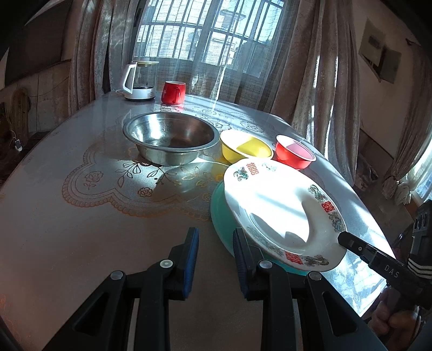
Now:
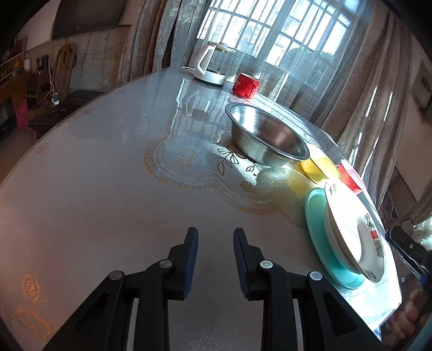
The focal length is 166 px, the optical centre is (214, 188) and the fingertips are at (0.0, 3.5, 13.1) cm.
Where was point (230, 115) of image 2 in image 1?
[125, 131]
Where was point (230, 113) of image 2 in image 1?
[126, 129]
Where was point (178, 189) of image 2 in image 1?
[82, 208]
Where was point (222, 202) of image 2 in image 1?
[116, 212]
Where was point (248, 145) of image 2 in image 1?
[149, 152]
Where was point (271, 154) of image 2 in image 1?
[172, 154]
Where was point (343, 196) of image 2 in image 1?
[269, 174]
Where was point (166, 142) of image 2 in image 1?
[80, 170]
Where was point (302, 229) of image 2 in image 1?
[208, 223]
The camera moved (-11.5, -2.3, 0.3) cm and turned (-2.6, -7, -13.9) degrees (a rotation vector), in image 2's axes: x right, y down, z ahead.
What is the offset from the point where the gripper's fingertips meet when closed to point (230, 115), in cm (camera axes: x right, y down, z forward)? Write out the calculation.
Same point in image 1: (125, 131)
Lens distortion: too large to triangulate
Depth ~ 23.9 cm
Right of the camera ~ 2.5 cm
Down from the camera ~ -11.3 cm
From the fingertips = (right, down, depth) - fingertips = (2.5, -11.3, 23.9) - (0.0, 3.5, 13.1) = (2.5, -14.8, 10.8) cm
If I closed now, would that point be between the fingertips? no
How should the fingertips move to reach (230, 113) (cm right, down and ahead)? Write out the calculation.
Same point in image 1: (126, 129)
Lens distortion: too large to triangulate
Depth ~ 24.4 cm
Right of the camera ~ 2.5 cm
Down from the camera ~ -11.9 cm
From the fingertips = (right, down, depth) - fingertips = (2.5, -11.9, 24.4) - (0.0, 3.5, 13.1) = (2.5, -15.4, 11.3) cm
If I closed now, would that point be between the fingertips? no
